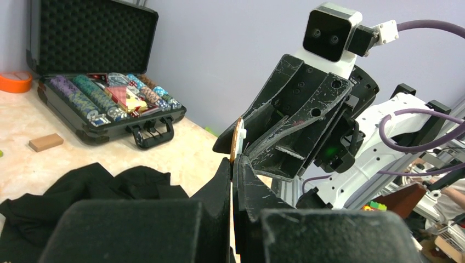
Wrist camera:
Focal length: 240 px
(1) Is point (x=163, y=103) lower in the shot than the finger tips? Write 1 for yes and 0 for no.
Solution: 0.
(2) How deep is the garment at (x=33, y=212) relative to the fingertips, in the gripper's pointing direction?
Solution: It's 4.4 cm.
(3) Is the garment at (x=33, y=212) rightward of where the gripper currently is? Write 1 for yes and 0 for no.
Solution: 0
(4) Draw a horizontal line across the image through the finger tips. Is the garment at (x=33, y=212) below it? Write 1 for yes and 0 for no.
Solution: 1.
